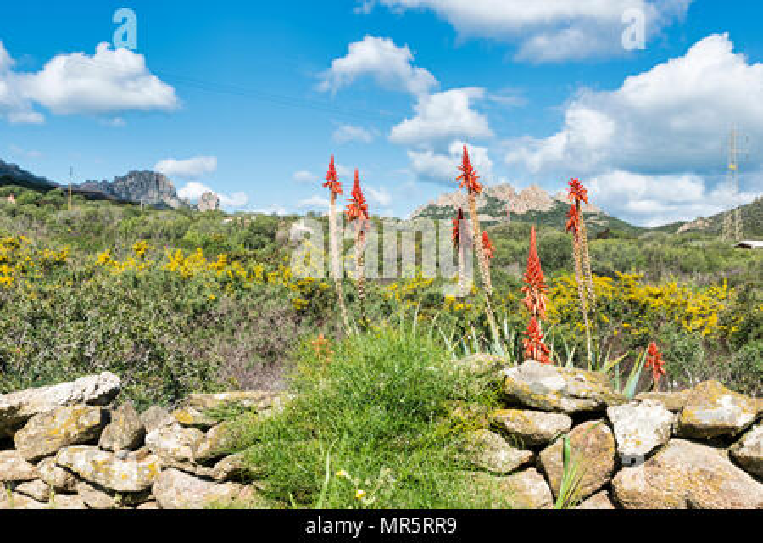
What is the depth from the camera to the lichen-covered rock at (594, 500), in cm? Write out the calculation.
Opposite edges: (575, 508), (615, 507)
Actual size across the line of sight ≈ 23.2 cm
Apparent size = √((615 - 575)² + (508 - 507)²) = 40 px
Focal length ≈ 480 px
Depth = focal length × actual size / apparent size = 480 × 23.2 / 40 = 278.4 cm
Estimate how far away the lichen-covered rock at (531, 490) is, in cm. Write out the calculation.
Opposite edges: (504, 487), (549, 487)
Actual size across the line of sight ≈ 26.1 cm
Apparent size = 549 - 504 = 45 px
Depth = focal length × actual size / apparent size = 480 × 26.1 / 45 = 278.4 cm
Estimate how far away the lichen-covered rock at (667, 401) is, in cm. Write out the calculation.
Opposite edges: (634, 399), (688, 396)
Actual size across the line of sight ≈ 32.1 cm
Apparent size = √((688 - 634)² + (399 - 396)²) = 54 px
Depth = focal length × actual size / apparent size = 480 × 32.1 / 54 = 285.3 cm
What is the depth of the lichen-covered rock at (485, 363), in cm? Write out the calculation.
Opposite edges: (455, 363), (507, 363)
Actual size across the line of sight ≈ 35.7 cm
Apparent size = 507 - 455 = 52 px
Depth = focal length × actual size / apparent size = 480 × 35.7 / 52 = 329.5 cm
